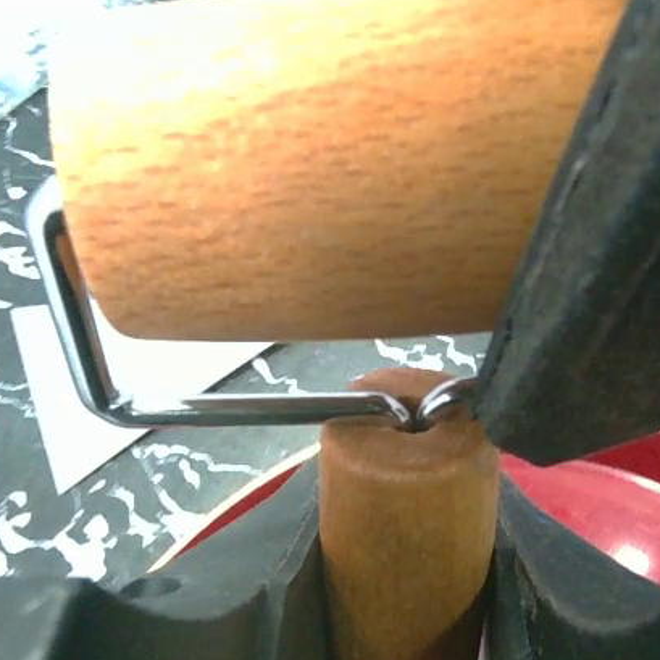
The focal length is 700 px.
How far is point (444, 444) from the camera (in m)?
0.083
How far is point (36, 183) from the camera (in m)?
0.310
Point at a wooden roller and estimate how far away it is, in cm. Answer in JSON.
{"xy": [407, 481], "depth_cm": 8.1}
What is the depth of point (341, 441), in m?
0.084
